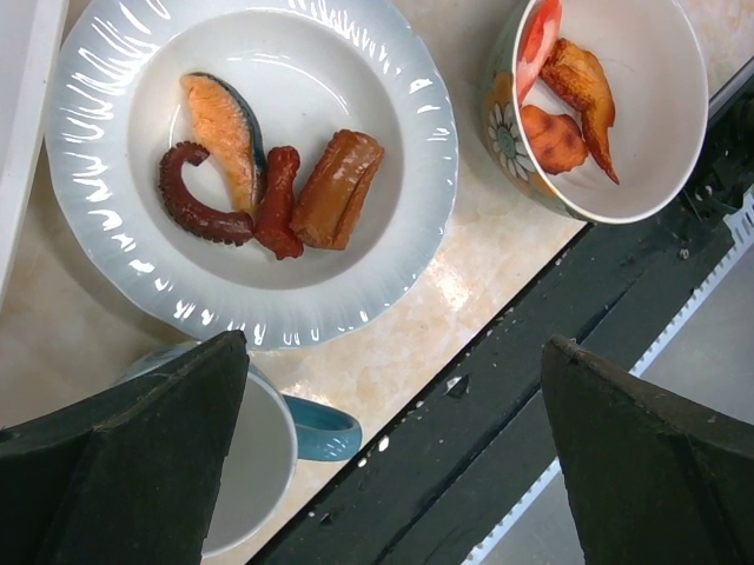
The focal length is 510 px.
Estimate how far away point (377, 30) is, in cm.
28.0
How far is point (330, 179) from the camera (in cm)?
28.3
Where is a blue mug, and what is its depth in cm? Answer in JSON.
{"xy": [319, 427], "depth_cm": 24.5}
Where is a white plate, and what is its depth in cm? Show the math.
Pixel: (118, 70)
Edge pixels: (51, 174), (457, 174)
Size in the image = 457 − 51 = 406 px
Real size ≈ 20.7 cm
Distance from the camera = focal length × real size ÷ size in the image = 510 × 20.7 ÷ 406 = 26.0 cm
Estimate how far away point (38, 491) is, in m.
0.063
